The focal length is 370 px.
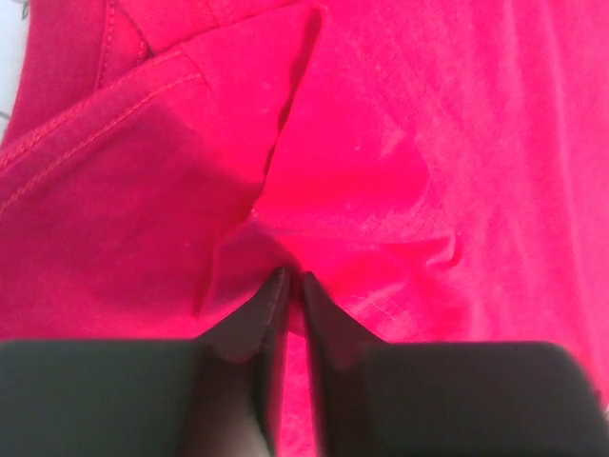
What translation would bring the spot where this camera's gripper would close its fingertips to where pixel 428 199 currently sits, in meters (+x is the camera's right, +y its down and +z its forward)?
(0.064, -0.034, 0.028)

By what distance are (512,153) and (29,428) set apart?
0.219m

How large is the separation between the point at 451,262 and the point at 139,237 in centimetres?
15.9

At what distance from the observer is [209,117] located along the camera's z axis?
4.66 inches

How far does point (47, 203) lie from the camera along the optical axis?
0.108m

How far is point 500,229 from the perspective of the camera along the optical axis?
0.714ft

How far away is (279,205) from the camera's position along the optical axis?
0.137m

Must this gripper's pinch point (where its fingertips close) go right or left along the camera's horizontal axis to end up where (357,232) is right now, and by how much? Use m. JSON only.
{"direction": "right", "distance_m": 0.026}

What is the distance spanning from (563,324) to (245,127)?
0.324m

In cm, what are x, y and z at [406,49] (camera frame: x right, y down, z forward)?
(4.2, -7.0, 14.3)

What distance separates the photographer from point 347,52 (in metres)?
0.131

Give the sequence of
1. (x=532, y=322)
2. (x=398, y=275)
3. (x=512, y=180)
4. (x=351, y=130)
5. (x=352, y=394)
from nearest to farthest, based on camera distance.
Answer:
(x=352, y=394) < (x=351, y=130) < (x=398, y=275) < (x=512, y=180) < (x=532, y=322)

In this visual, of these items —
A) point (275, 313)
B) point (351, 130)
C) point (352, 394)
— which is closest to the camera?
point (352, 394)

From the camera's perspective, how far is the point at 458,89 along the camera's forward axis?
162 millimetres

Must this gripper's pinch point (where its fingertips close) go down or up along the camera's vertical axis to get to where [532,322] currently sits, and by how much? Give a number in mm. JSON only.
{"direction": "down", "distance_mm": 52}

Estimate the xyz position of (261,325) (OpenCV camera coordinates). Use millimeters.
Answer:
(-8, 22, 88)

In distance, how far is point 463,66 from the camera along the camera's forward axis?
0.158m

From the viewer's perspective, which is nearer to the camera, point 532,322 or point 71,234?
point 71,234

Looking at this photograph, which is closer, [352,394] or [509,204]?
[352,394]

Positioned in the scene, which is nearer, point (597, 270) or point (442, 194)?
point (442, 194)

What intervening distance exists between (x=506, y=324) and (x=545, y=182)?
10.9 centimetres

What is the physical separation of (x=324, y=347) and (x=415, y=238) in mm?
113

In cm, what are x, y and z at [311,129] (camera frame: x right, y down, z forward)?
(0.5, -3.7, 13.5)

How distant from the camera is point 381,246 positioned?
17.2 cm

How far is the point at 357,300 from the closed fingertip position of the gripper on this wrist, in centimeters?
4.1

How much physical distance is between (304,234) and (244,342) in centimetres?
7.3

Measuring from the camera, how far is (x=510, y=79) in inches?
6.75
